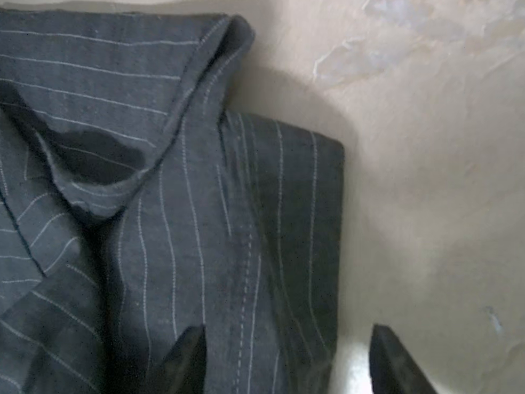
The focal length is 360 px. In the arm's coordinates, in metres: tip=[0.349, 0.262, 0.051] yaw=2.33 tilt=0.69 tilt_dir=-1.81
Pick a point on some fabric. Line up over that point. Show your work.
Fabric: pixel (39, 196)
Going straight down, the gripper lands at: (318, 316)
Offset right in the picture ~ -0.116 m
Offset up in the picture ~ 0.037 m
Picture right, in the arm's axes = (cos(yaw), sin(yaw)) = (cos(2.33), sin(2.33)) = (-0.688, 0.725)
Picture up, in the arm's axes = (-sin(yaw), cos(yaw)) = (-0.725, -0.688)
Move = offset right * picture right + offset up * picture up = -0.116 * (-0.688, 0.725) + 0.037 * (-0.725, -0.688) = (0.053, -0.110) m
New position = tip + move = (0.349, 0.262) + (0.053, -0.110) = (0.402, 0.152) m
Distance to move = sqrt(0.053**2 + (-0.110)**2) = 0.122 m
Already lined up (within 0.02 m)? 0.122 >= 0.02, so no
